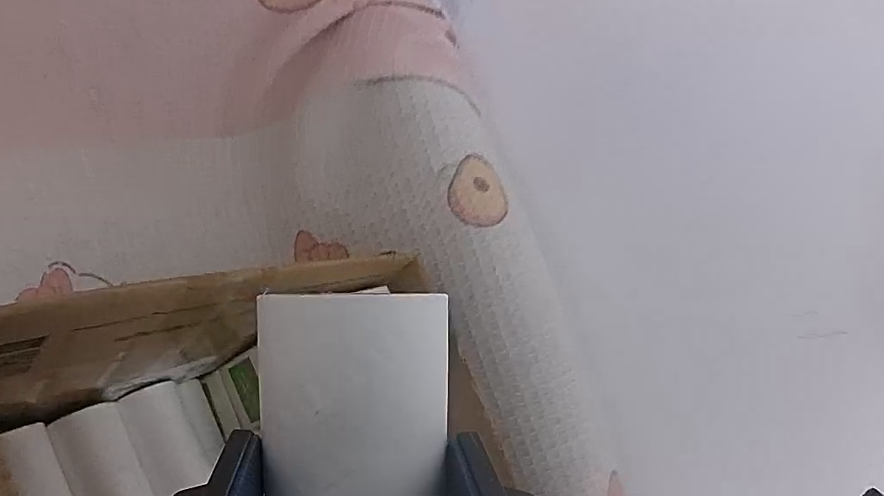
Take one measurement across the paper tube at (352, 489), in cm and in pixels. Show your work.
Real span ≈ 3.9 cm
Edge pixels: (265, 489), (443, 489)
Span in the image = 443 − 265 = 178 px
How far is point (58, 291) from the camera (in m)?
0.337
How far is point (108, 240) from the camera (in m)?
0.386
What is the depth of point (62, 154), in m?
0.371
